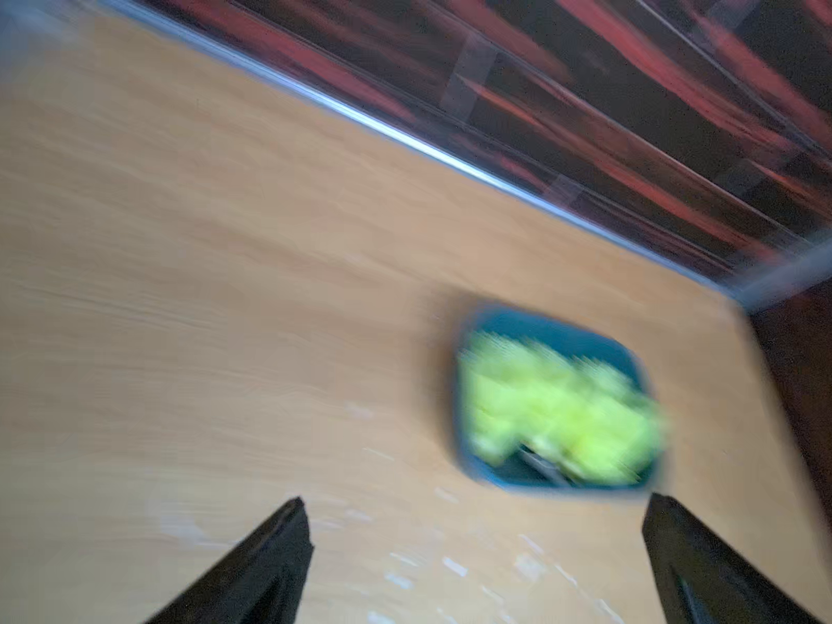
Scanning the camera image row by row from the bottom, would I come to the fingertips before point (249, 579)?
no
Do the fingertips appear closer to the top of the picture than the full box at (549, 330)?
no
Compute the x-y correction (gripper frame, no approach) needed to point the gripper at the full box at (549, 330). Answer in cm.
9 centimetres right; 11 centimetres down
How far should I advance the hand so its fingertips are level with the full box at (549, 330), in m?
about 0.29 metres
